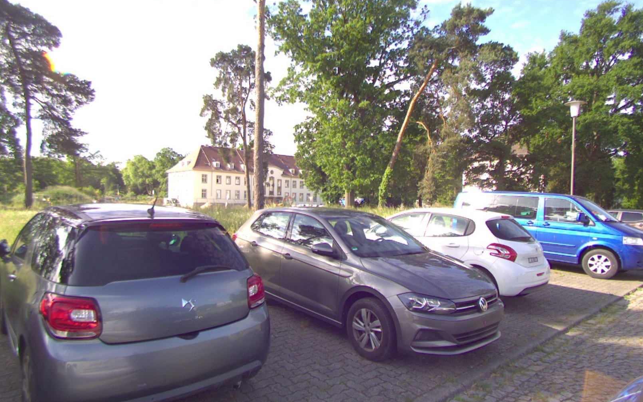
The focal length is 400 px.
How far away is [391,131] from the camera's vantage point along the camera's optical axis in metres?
47.8

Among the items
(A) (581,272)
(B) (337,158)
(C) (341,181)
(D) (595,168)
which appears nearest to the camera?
(A) (581,272)

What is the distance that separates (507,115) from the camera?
48.7 metres

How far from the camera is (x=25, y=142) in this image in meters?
36.5

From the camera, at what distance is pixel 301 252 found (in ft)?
16.1

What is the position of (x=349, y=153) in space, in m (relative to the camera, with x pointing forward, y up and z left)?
(42.39, 4.83, -2.95)

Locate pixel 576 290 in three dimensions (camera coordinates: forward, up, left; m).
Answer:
(7.95, -1.66, -4.89)

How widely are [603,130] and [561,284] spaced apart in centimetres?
4919

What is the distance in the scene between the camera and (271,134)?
53.0 meters

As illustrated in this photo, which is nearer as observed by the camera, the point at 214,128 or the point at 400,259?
the point at 400,259

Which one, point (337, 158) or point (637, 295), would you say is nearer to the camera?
point (637, 295)

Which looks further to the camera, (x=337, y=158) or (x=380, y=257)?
(x=337, y=158)

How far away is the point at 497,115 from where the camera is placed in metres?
48.7

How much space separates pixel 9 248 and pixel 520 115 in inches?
2054

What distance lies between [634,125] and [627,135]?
3228mm

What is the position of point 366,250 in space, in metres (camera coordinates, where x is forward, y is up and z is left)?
(4.44, -0.53, -0.50)

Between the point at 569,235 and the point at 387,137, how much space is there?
31.9m

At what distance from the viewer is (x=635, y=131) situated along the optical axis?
47217 millimetres

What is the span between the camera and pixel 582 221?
996cm

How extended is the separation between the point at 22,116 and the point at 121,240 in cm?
4108

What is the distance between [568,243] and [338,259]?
8136 mm

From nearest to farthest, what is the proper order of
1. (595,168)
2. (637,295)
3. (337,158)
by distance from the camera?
(637,295)
(337,158)
(595,168)

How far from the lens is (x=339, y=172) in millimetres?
43713
